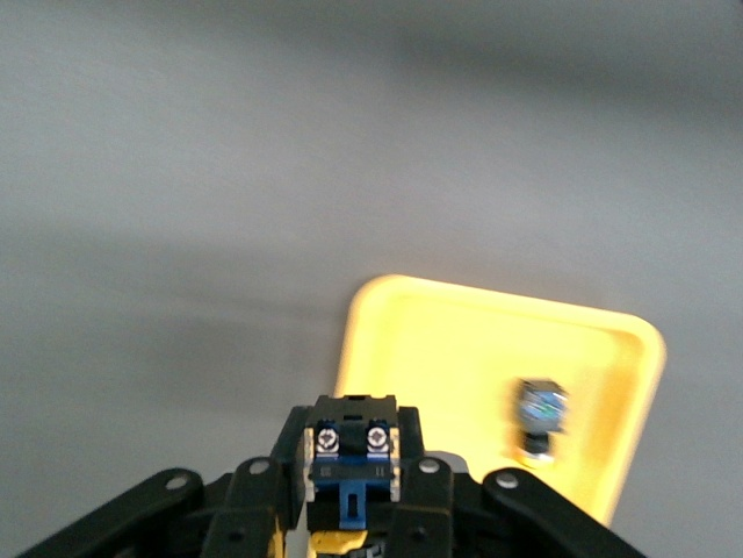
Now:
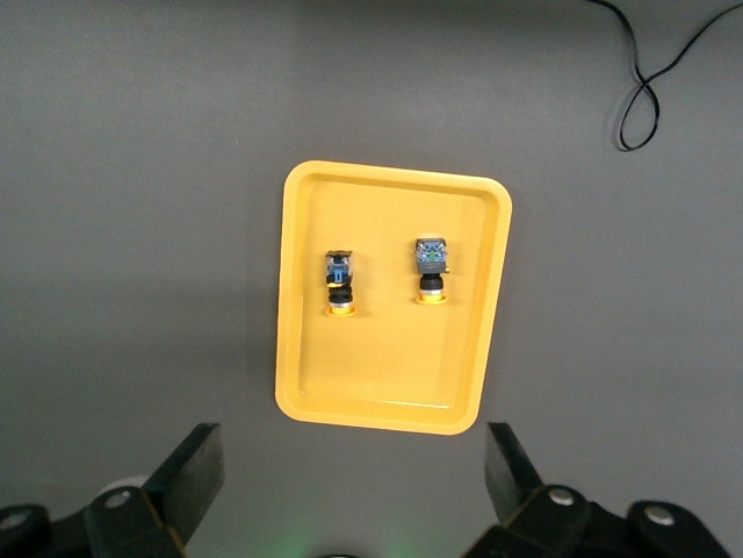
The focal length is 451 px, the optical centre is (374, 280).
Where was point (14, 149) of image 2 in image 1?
out of view
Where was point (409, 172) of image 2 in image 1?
[530, 301]
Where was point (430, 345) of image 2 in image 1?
hidden
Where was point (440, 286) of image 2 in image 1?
[547, 448]
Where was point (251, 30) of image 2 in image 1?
[329, 86]
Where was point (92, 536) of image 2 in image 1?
on the gripper
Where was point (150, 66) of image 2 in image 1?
[179, 121]
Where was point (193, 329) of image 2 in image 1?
[203, 469]
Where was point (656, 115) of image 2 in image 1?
out of view
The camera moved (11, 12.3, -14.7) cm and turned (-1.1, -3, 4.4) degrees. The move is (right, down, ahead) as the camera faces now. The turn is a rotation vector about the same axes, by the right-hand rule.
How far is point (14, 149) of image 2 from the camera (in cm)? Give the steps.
Same point in image 1: out of view, so can't triangulate
Depth: about 54.5 cm
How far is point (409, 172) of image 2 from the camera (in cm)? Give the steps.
Same point in image 1: (530, 301)
Lens distortion: small
Without the rotation = (530, 301) rotated by (1.1, 3, -4.4) degrees = (558, 279)
Disparity in x = 558 - 409 = 149 px
Pixels from centre = 558 - 374 = 184 px
Depth = (focal length * move right - pixels from centre * move ahead) / disparity = (451 * 11 - 184 * (-14.7)) / 149 = (4961 - (-2704.8)) / 149 = 7665.8 / 149 = 51.4 cm
